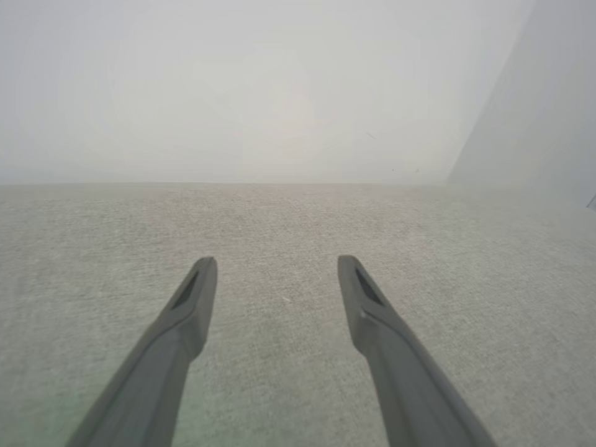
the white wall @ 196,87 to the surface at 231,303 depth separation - 203 mm.
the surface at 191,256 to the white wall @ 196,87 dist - 271 mm.
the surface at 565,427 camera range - 151 mm.
